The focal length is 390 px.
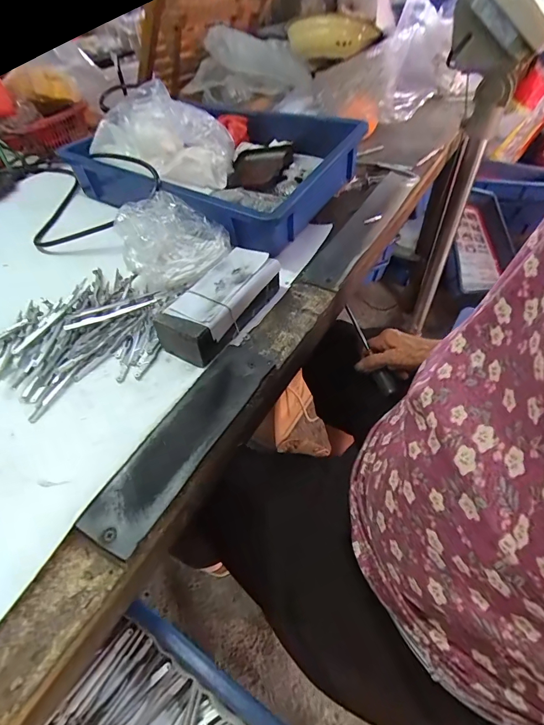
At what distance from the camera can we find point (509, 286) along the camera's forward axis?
0.208 meters

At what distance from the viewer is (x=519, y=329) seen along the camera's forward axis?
0.653ft

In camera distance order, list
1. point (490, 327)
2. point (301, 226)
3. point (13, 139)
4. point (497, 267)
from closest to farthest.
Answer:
point (490, 327), point (301, 226), point (13, 139), point (497, 267)

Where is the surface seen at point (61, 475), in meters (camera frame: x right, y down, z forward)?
(-0.182, 0.098, 0.337)

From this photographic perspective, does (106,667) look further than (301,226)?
No

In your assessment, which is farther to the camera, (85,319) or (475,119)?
(475,119)

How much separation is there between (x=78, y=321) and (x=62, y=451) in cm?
16.0

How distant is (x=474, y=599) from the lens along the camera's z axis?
0.708 feet

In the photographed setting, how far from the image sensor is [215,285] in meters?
0.427

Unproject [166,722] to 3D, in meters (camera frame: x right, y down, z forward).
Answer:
(-0.088, 0.300, 0.325)

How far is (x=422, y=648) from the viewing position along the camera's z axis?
0.862 ft

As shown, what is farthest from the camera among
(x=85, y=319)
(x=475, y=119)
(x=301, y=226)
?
(x=475, y=119)

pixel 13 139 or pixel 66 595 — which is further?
pixel 13 139

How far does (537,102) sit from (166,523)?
2.517 metres

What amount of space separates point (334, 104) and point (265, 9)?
0.766m

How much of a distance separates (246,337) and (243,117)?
479 millimetres

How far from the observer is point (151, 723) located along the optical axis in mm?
323

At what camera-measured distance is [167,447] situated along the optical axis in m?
0.332

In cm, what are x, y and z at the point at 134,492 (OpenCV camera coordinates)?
(-10.9, 10.3, 30.9)

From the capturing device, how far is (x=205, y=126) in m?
0.574

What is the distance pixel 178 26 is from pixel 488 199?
1.251m

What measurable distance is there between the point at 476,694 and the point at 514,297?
24.0 cm

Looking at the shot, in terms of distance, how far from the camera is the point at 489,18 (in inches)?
21.95
